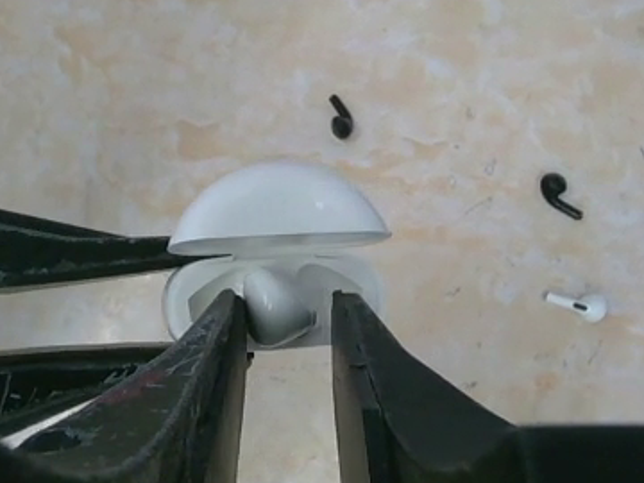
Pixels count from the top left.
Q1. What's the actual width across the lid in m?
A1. The lid: about 0.019 m.

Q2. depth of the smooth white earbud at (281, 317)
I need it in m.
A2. It's 0.145 m away.

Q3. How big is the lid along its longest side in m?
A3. Roughly 0.038 m at its longest.

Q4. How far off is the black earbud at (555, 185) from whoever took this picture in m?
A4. Estimated at 0.419 m.

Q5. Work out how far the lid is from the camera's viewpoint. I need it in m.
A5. 0.144 m from the camera.

